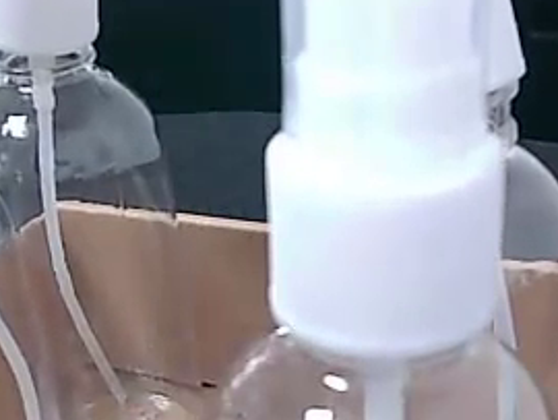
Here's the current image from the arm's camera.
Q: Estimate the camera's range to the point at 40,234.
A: 185 mm
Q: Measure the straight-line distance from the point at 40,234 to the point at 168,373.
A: 60 mm
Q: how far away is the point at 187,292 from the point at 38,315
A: 41 mm
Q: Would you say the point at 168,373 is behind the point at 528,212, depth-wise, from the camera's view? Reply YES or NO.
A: YES
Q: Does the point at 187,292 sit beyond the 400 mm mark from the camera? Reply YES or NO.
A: NO
